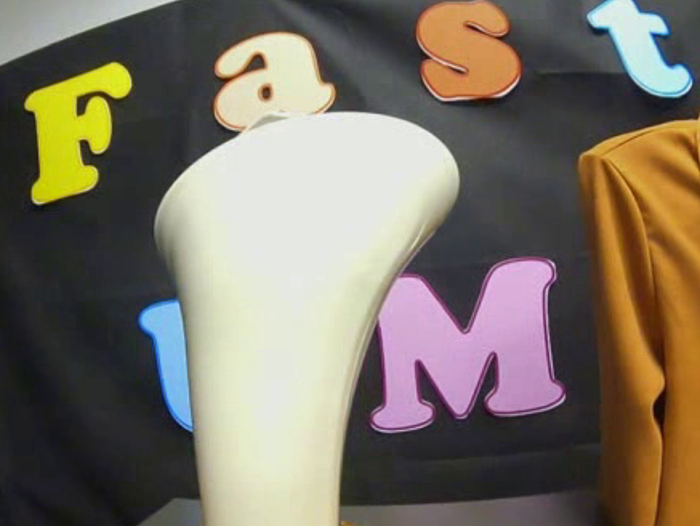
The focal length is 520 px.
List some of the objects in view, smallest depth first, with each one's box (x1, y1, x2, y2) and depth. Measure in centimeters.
1. pink letter M: [370, 258, 565, 433], 85.9 cm
2. blue letter U: [139, 298, 192, 431], 100.7 cm
3. yellow letter F: [24, 63, 131, 205], 104.1 cm

